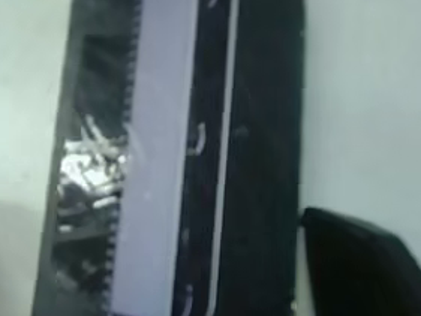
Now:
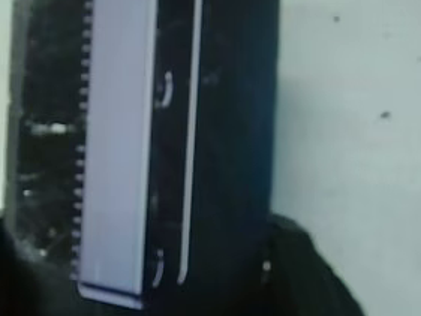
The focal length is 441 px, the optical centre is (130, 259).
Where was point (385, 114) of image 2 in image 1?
out of view
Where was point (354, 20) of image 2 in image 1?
out of view
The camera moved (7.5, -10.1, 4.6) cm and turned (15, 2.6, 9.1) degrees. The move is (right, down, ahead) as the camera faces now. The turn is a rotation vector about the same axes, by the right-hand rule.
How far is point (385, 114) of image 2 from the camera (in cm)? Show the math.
Match in image 1: out of view, so can't triangulate
Estimated depth ≈ 14.3 cm
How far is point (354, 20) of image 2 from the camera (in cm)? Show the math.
Match in image 1: out of view, so can't triangulate
Estimated depth ≈ 16.0 cm
